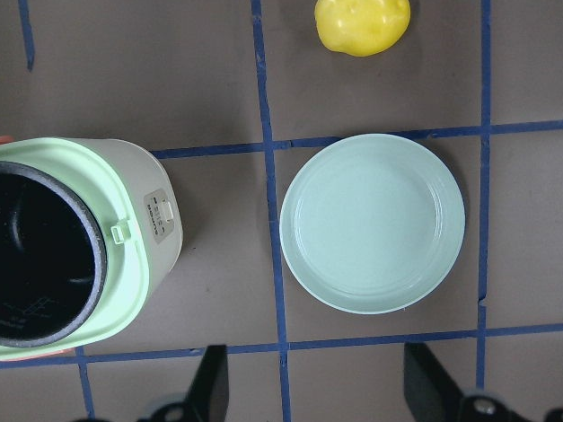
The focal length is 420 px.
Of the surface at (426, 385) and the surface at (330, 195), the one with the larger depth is the surface at (330, 195).
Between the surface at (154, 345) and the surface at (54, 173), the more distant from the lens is the surface at (154, 345).
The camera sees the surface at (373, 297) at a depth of 18.8 inches.
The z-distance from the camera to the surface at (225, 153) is 18.2 inches.
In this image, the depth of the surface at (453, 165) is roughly 18.1 inches.
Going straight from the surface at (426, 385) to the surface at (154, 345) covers 17.3 inches.
